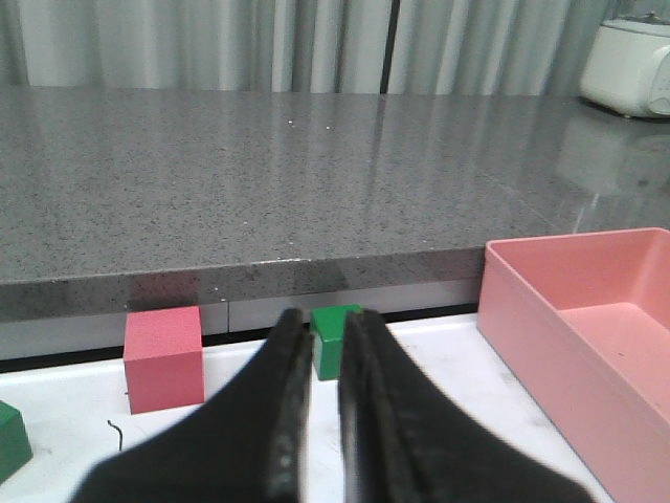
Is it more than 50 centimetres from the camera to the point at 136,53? yes
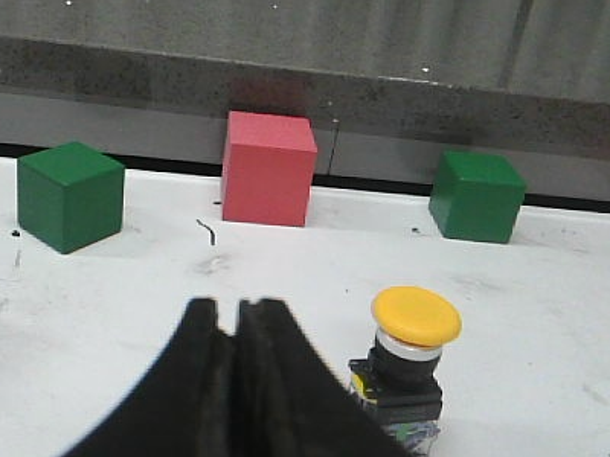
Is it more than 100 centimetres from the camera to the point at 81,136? no
